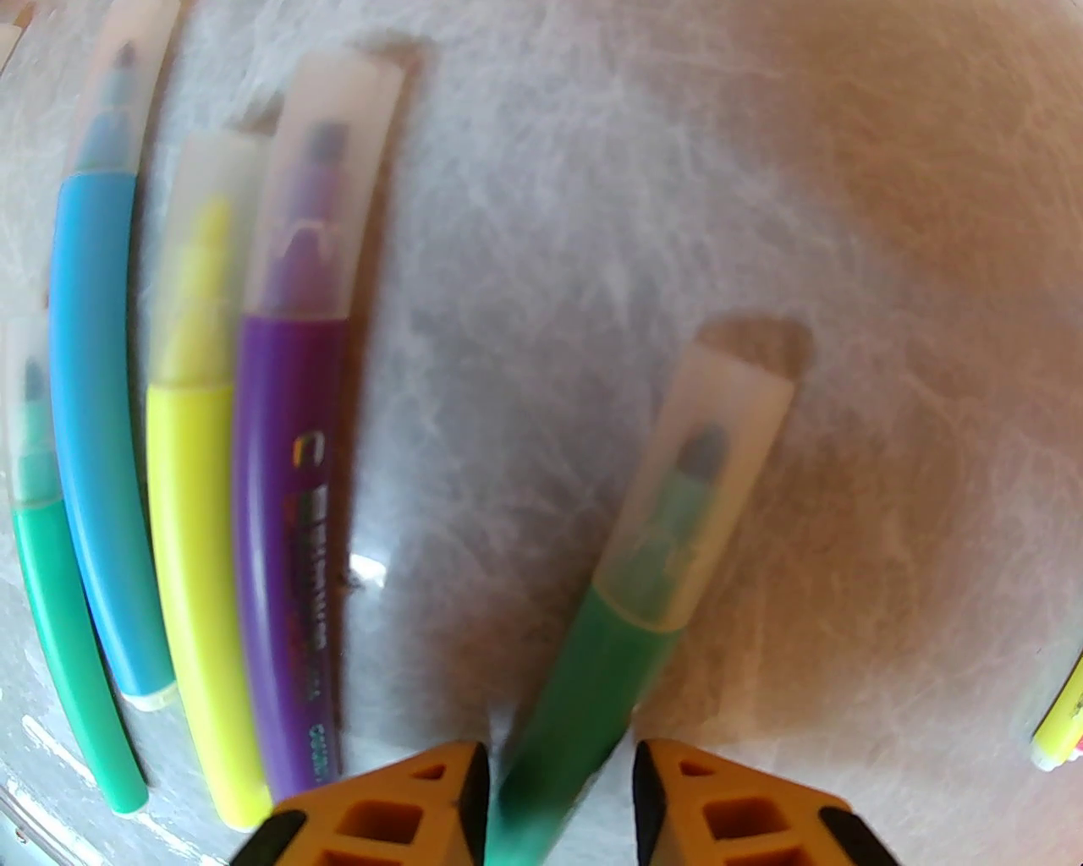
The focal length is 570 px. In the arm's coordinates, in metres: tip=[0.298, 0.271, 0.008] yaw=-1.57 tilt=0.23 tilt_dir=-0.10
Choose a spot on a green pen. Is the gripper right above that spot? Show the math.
Green pen: pixel (591, 660)
Where the gripper would land: (558, 746)
Offset right in the image ≈ 0.004 m
Offset up in the image ≈ 0.022 m
Image right, in the arm's axes = (cos(yaw), sin(yaw)) = (cos(-1.57), sin(-1.57)) = (0.001, -1.000)
Image up, in the arm's axes = (-sin(yaw), cos(yaw)) = (1.000, 0.001)
Move = offset right × image right + offset up × image up = 0.004 × (0.001, -1.000) + 0.022 × (1.000, 0.001) = (0.022, -0.004) m
Goal = tip + move = (0.298, 0.271) + (0.022, -0.004) = (0.320, 0.267) m
Length of the move = √(0.022² + (-0.004)²) = 0.022 m
Lined up (within 0.02 m)? 0.022 ≥ 0.02, so no
